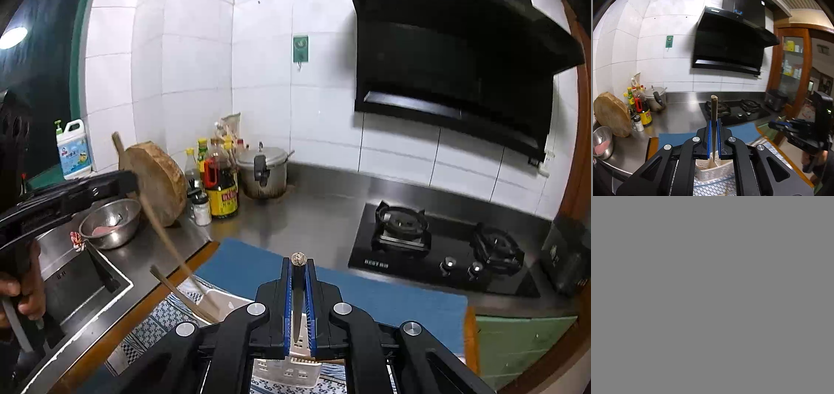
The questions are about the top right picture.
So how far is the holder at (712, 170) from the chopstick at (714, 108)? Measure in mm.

About 259 mm.

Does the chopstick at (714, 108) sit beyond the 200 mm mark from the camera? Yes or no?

No.

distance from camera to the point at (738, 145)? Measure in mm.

About 70 mm.

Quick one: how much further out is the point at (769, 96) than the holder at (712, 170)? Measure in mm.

About 827 mm.

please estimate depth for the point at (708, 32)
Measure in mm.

About 735 mm.

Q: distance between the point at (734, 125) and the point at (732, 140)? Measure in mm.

About 682 mm.

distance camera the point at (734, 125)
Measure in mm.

About 716 mm.

